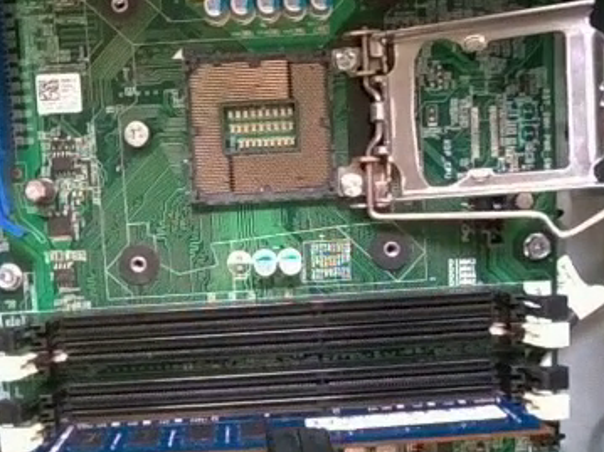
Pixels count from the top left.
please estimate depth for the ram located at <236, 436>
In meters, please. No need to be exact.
0.18 m, roughly.

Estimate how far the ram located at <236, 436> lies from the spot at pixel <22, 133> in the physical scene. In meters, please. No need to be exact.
Approximately 0.11 m.

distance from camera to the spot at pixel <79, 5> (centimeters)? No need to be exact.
Somewhere near 19 cm.

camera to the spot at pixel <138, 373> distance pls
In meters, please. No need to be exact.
Maybe 0.19 m.

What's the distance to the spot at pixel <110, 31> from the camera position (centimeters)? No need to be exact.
The spot at pixel <110, 31> sits about 19 cm away.

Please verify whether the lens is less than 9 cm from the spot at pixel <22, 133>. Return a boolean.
False

